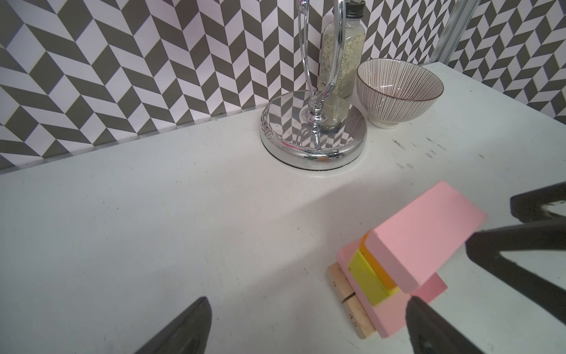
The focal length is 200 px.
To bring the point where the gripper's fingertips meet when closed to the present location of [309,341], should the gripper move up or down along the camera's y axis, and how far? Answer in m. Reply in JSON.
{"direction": "down", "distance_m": 0.050}

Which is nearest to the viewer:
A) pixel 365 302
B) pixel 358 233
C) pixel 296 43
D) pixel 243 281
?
pixel 365 302

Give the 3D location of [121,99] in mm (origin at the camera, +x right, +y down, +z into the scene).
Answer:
(-236, -114, 255)

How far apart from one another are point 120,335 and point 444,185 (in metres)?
0.239

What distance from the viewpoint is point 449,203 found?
0.114 meters

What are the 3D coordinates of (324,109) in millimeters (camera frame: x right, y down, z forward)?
(28, -116, 289)

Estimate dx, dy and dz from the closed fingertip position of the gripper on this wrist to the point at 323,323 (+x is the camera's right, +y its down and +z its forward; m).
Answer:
(0.014, 0.041, 0.058)

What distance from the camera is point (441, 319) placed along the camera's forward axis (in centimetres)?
7.2

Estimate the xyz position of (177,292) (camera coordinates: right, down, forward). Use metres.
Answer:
(-0.103, 0.074, 0.159)

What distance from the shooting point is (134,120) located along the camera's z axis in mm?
276

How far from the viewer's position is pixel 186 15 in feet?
0.783

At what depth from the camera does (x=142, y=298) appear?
0.155 m

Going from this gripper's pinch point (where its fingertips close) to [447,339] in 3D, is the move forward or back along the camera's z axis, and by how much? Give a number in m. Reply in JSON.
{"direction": "back", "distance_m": 0.031}

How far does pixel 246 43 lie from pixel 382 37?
11.43 inches

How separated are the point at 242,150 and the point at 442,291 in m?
0.249

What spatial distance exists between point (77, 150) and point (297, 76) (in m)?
0.334

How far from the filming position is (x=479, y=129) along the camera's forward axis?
1.068ft

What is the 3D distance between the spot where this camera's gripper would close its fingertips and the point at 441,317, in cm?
5.5

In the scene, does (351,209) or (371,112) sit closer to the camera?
(351,209)

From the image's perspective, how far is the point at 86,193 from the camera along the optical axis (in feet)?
0.687

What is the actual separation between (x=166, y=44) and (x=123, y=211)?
19.5 centimetres

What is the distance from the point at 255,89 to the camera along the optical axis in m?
0.340

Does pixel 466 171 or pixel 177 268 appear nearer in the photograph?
pixel 177 268

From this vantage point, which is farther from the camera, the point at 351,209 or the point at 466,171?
the point at 466,171

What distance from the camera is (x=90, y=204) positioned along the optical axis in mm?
202

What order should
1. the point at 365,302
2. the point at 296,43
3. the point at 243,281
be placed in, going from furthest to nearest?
1. the point at 296,43
2. the point at 243,281
3. the point at 365,302

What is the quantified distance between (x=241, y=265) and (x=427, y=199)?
0.150 meters
